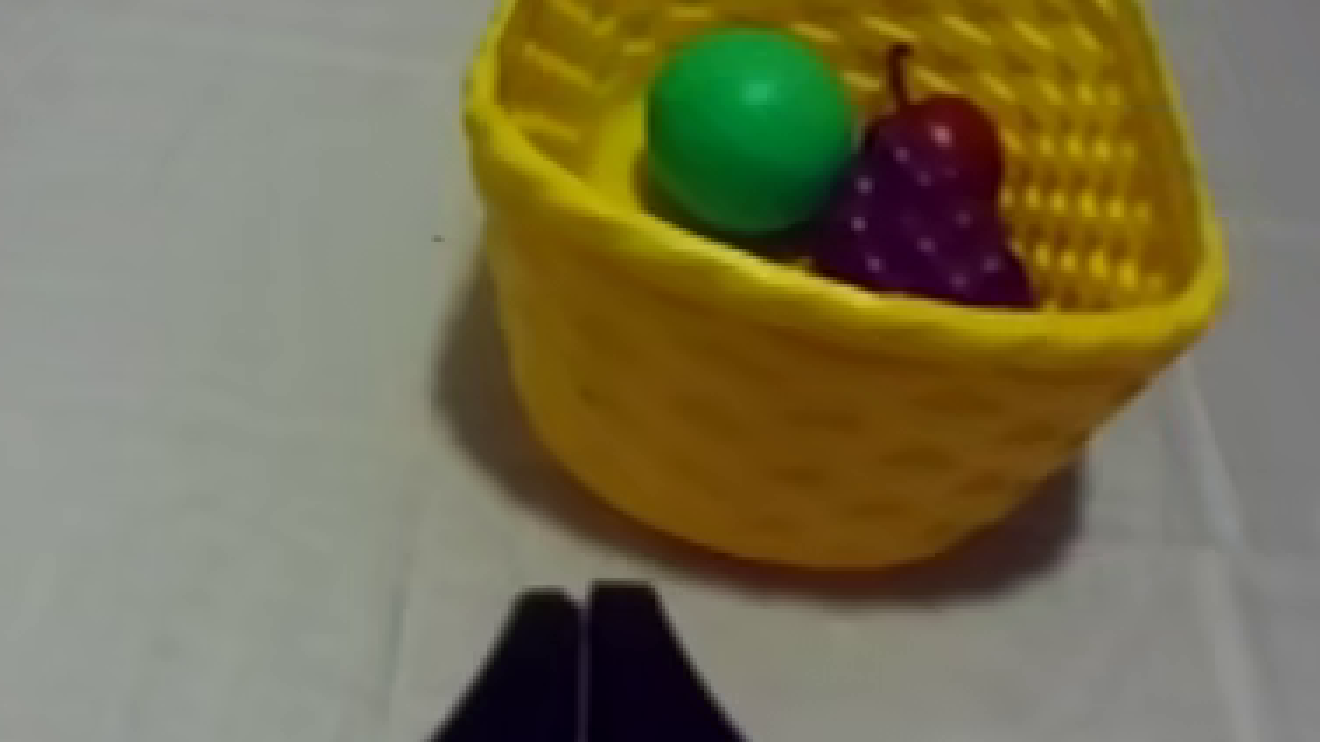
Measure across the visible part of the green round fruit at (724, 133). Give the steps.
Actual size ≈ 6.2 cm
Edge pixels: (649, 133), (856, 133)
Size in pixels = 856 - 649 = 207 px
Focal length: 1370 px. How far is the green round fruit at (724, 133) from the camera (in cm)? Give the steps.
Distance from the camera = focal length * actual size / size in pixels = 1370 * 6.2 / 207 = 41.0 cm
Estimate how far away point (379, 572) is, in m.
0.320
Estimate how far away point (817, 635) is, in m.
0.330
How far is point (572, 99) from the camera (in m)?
0.397
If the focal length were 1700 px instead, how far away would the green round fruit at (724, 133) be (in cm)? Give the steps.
Distance from the camera = focal length * actual size / size in pixels = 1700 * 6.2 / 207 = 50.9 cm
